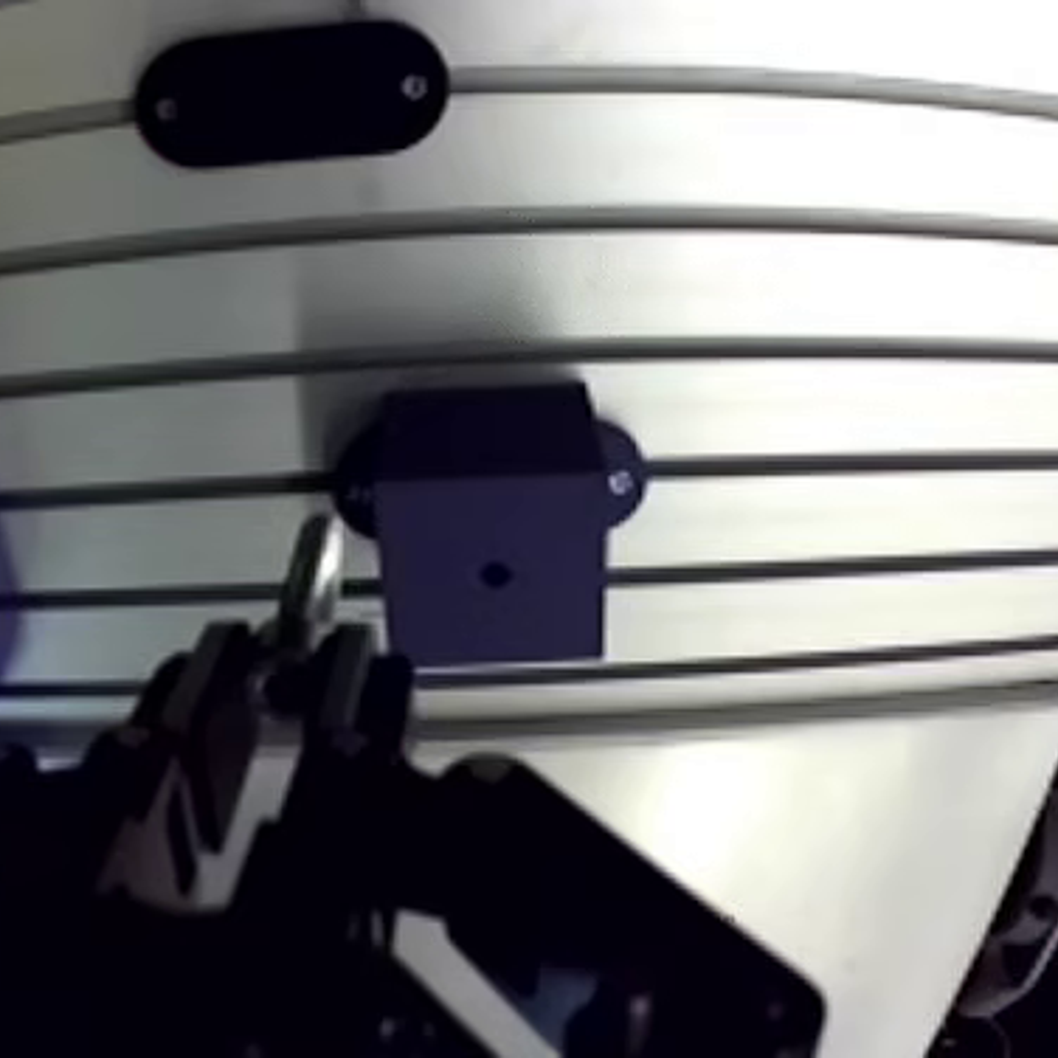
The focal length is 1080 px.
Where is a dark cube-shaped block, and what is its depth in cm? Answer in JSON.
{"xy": [491, 468], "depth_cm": 34.0}
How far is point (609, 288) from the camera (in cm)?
37.4
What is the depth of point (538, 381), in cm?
39.3
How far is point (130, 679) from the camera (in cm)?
46.4
